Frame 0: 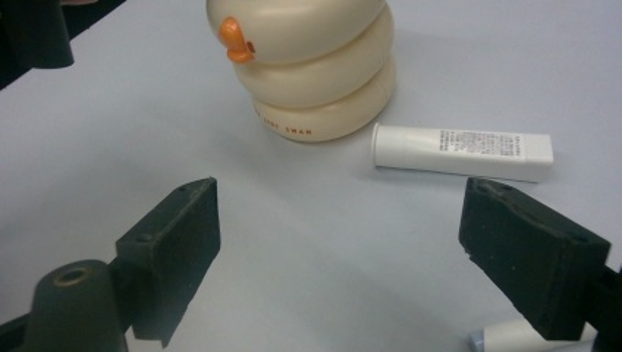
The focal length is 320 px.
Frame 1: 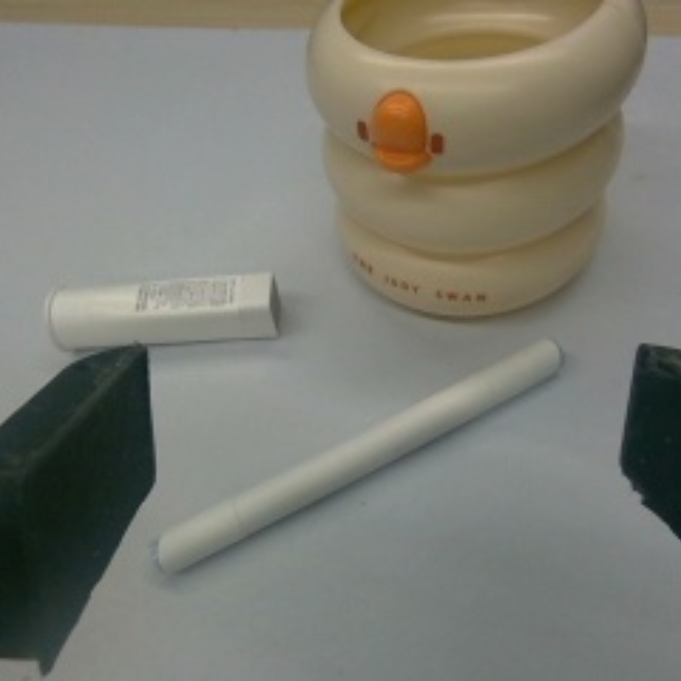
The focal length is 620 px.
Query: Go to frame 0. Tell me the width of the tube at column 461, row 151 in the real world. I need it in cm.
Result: About 2.3 cm
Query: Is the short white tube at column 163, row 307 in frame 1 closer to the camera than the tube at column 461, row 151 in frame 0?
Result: No
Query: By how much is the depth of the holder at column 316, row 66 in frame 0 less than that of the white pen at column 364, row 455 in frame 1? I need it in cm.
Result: 2.9 cm
